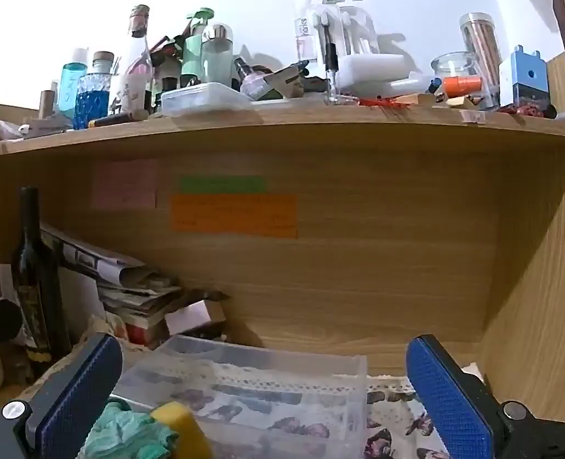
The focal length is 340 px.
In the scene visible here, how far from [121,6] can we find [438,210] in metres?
0.711

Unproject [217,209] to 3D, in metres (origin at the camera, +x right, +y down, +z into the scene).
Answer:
(-0.096, -0.029, 0.495)

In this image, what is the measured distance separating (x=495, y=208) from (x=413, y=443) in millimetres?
328

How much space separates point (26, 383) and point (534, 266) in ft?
2.160

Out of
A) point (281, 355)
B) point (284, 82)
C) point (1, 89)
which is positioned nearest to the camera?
point (284, 82)

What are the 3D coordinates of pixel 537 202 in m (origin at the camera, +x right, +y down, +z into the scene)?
(0.290, -0.033, 0.304)

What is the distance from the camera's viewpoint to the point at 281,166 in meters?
0.470

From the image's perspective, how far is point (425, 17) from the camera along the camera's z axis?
1.524ft

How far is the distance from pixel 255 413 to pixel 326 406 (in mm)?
83

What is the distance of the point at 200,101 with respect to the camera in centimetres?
25.6

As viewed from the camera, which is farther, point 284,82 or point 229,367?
point 229,367

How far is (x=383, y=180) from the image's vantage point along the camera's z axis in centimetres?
44.5

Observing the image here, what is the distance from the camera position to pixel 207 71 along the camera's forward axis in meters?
0.397

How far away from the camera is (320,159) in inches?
18.04

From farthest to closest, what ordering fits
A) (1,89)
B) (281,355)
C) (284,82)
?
(1,89)
(281,355)
(284,82)

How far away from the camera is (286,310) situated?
19.37 inches

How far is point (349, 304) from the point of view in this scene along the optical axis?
47.2 centimetres

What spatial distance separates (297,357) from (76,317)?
0.328 meters

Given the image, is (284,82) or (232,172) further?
(232,172)

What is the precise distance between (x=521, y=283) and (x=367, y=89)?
0.289 m

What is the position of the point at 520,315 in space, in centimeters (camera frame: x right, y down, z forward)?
(29.0, 10.0, 32.7)

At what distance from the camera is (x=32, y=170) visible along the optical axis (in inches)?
17.61

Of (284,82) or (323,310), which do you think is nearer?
(284,82)
